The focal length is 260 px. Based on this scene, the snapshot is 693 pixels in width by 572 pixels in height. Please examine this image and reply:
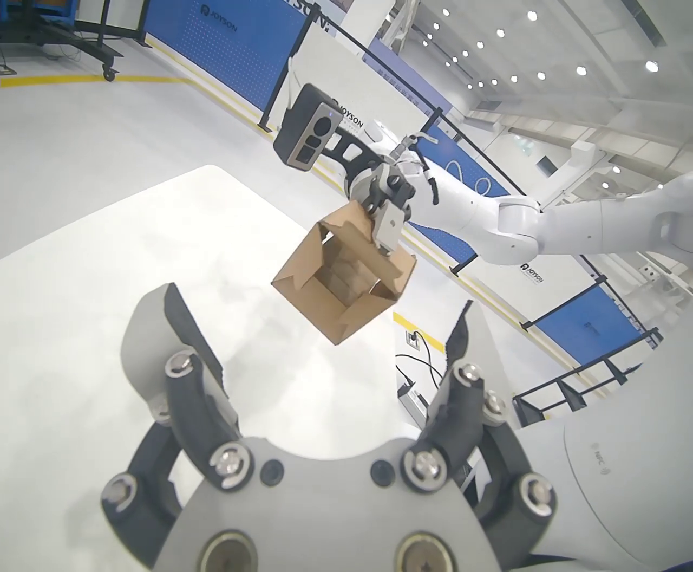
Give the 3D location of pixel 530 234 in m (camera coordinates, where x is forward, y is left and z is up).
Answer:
(0.423, -0.336, 0.094)

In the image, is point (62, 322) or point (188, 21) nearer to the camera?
point (62, 322)

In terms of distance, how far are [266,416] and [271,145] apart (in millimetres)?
2891

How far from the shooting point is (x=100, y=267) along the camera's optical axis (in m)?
0.319

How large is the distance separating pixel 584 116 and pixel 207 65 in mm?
6140

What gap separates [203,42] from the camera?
240.7 centimetres

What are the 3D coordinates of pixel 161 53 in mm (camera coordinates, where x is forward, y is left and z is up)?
(2588, 1846, 2583)

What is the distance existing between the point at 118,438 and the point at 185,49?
12.092ft

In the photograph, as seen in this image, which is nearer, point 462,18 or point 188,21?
point 188,21

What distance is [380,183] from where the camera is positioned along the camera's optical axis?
9.25 inches

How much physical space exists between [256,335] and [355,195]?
25.5 centimetres

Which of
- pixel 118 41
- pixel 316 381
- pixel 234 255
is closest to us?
pixel 316 381

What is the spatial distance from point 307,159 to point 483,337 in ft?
0.742

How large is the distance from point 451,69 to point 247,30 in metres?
4.673

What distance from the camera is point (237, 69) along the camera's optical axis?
8.238 feet

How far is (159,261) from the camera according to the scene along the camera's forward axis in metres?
0.378

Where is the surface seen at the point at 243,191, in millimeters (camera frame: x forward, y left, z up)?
(631, 214, 244)

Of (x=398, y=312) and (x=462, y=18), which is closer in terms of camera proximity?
(x=398, y=312)

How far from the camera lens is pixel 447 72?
501.8cm

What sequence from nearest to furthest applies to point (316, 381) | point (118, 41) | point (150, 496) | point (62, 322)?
point (150, 496) < point (62, 322) < point (316, 381) < point (118, 41)

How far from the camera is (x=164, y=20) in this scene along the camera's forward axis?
91.66 inches

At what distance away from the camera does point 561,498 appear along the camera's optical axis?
305mm

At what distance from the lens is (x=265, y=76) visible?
2.513 meters
